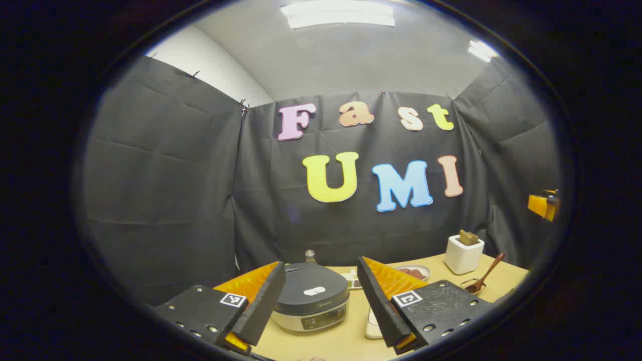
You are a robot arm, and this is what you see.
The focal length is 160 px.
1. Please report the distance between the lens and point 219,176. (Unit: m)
0.946 meters
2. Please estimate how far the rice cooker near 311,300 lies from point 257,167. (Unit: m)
1.013 meters
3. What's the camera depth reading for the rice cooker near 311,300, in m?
0.234 meters
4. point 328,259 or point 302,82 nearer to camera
Point 328,259
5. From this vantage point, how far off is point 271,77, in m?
2.200 meters
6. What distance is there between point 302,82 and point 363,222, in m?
2.828 meters
